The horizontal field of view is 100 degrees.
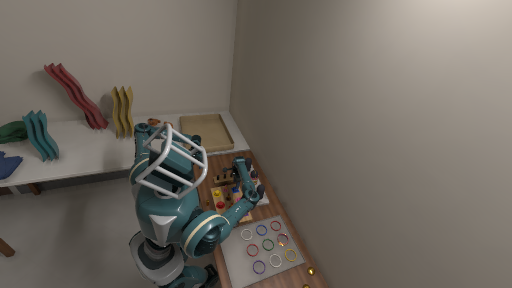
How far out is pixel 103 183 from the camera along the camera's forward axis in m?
2.323

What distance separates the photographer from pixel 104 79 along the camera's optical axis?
5.821ft

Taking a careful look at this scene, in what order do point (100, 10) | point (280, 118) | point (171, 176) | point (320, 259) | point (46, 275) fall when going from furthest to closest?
point (46, 275), point (100, 10), point (280, 118), point (320, 259), point (171, 176)

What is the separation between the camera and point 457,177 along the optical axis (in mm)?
562

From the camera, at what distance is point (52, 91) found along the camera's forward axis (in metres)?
1.691

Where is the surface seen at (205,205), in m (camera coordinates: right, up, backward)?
(-0.326, -0.398, -1.385)

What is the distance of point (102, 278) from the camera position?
5.402ft

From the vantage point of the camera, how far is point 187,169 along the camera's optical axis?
0.762 metres

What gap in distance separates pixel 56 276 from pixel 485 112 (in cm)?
255.8

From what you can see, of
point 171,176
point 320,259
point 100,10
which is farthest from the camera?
point 100,10

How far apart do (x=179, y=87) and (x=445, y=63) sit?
6.420 ft

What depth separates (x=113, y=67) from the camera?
1.746 metres

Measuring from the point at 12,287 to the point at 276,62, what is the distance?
2418 millimetres

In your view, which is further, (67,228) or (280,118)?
(67,228)

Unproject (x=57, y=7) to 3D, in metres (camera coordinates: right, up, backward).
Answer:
(-1.316, 0.905, -1.421)

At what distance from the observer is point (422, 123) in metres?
0.622

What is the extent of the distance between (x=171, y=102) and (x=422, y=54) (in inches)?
78.55

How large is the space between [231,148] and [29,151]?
1.439 metres

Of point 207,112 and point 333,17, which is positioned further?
point 207,112

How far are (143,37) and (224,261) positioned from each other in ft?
5.677

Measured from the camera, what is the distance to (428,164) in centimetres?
62.1

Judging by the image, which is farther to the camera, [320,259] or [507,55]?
[320,259]

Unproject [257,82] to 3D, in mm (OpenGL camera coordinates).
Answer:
(11, 467, -1627)
